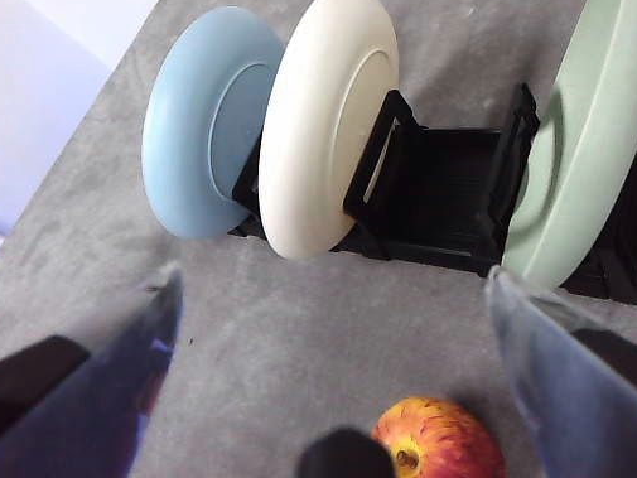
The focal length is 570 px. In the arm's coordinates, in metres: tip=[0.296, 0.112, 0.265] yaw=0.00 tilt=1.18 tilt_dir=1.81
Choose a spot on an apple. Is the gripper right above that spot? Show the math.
Apple: pixel (435, 442)
Going straight down, the gripper lands: below the picture
Gap right in the picture: about -0.049 m
Gap up in the picture: about 0.024 m
Picture right, in the arm's axes = (cos(yaw), sin(yaw)) = (cos(0.00), sin(0.00)) = (1.000, 0.000)
Picture up, in the arm's axes = (-sin(yaw), cos(yaw)) = (0.000, 1.000)
Move = gap right * picture right + gap up * picture up = -0.049 * (1.000, 0.000) + 0.024 * (0.000, 1.000) = (-0.049, 0.024) m
New position = tip + move = (0.296, 0.112) + (-0.049, 0.024) = (0.247, 0.136) m
Length of the move = sqrt((-0.049)^2 + 0.024^2) = 0.055 m
Lined up (within 0.02 m)? 0.055 >= 0.02, so no
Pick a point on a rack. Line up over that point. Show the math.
Rack: pixel (442, 189)
Going straight down, the gripper lands: below the picture
Gap right in the picture: about -0.036 m
Gap up in the picture: about 0.220 m
Picture right, in the arm's axes = (cos(yaw), sin(yaw)) = (cos(0.00), sin(0.00)) = (1.000, 0.000)
Picture up, in the arm's axes = (-sin(yaw), cos(yaw)) = (0.000, 1.000)
Move = gap right * picture right + gap up * picture up = -0.036 * (1.000, 0.000) + 0.220 * (0.000, 1.000) = (-0.036, 0.220) m
New position = tip + move = (0.296, 0.112) + (-0.036, 0.220) = (0.260, 0.332) m
Length of the move = sqrt((-0.036)^2 + 0.220^2) = 0.223 m
Lined up to begin with (within 0.02 m)? 0.223 >= 0.02, so no
